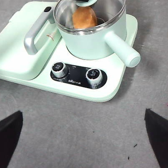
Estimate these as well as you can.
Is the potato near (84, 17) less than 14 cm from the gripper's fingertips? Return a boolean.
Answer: False
